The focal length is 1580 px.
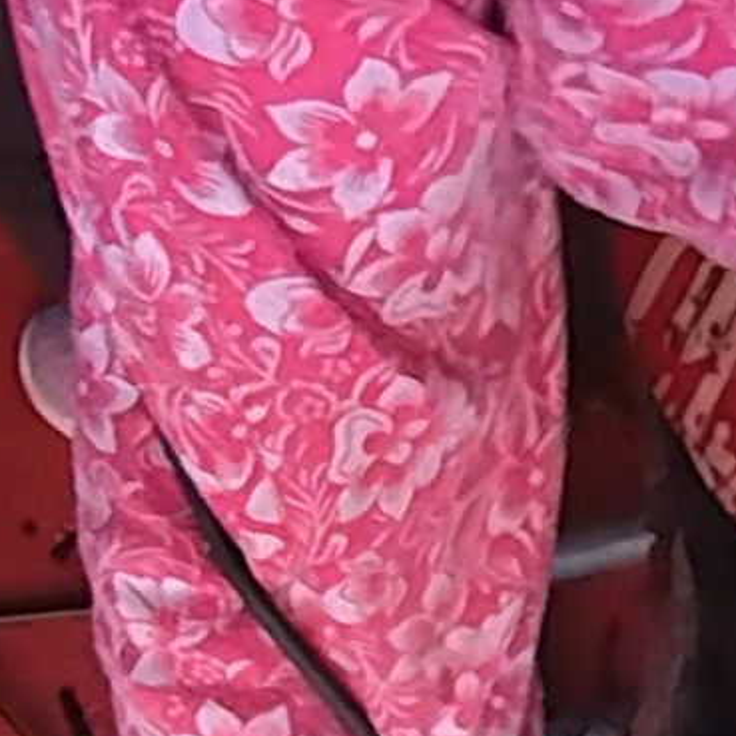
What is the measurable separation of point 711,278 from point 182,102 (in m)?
0.16

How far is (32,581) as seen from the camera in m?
0.74

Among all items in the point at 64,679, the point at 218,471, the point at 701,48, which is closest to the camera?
the point at 701,48

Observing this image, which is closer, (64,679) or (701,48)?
(701,48)

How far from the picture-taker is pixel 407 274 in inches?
10.81

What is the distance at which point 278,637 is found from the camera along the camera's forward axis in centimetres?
32.2

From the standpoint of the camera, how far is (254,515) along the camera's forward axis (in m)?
0.30

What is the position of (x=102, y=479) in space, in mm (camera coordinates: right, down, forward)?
(-54, 23, 321)

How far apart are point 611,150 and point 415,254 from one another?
3.7 centimetres

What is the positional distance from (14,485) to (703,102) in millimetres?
580

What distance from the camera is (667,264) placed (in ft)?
1.22

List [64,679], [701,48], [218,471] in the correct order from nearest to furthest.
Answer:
[701,48] → [218,471] → [64,679]

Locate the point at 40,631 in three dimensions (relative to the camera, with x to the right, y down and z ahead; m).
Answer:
(-0.153, 0.123, 0.723)

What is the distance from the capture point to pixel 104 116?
25.0 cm

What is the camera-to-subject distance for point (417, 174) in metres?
0.26

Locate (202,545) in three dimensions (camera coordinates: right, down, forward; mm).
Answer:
(-33, 36, 316)

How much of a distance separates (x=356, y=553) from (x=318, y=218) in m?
0.07

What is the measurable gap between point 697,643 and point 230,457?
0.22 meters

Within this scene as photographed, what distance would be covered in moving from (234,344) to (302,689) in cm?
9.2

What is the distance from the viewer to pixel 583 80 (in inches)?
9.39

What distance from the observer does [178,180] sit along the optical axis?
0.25 metres

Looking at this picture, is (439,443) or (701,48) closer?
(701,48)
